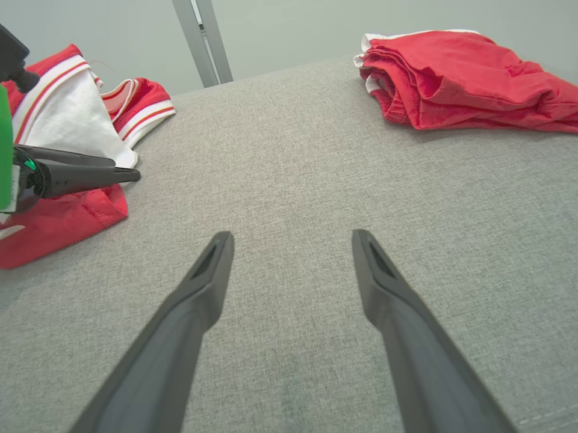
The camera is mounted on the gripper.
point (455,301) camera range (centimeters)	16.6
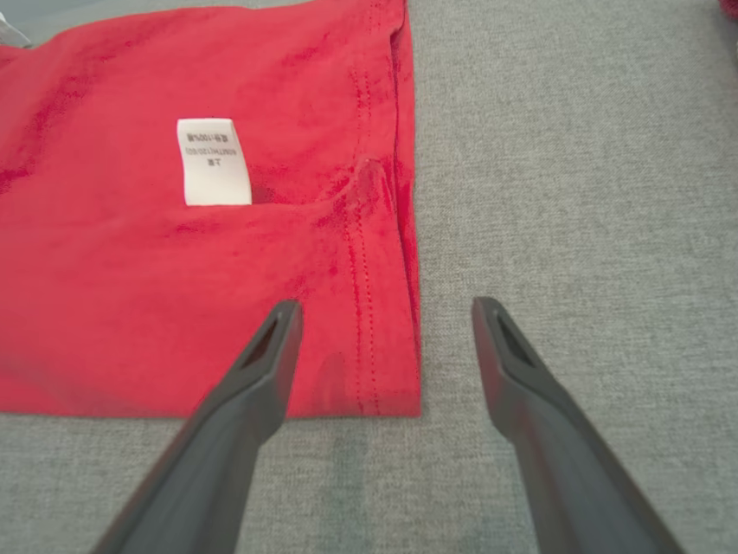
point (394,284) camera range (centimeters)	14.0
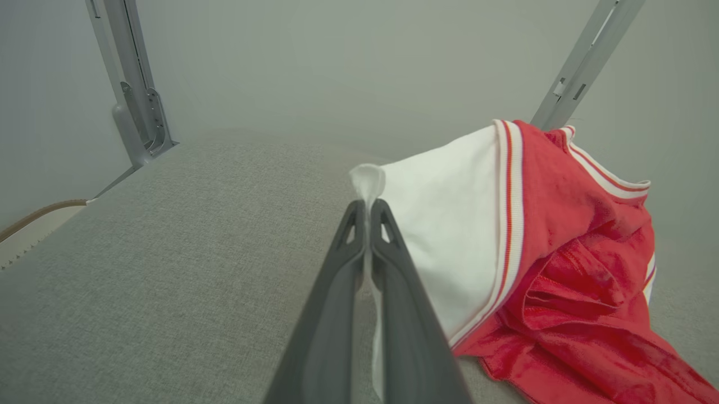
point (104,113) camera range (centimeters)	59.7
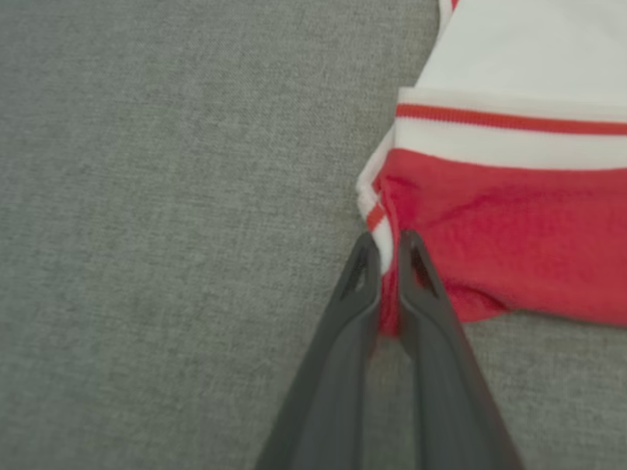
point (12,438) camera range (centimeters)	10.9
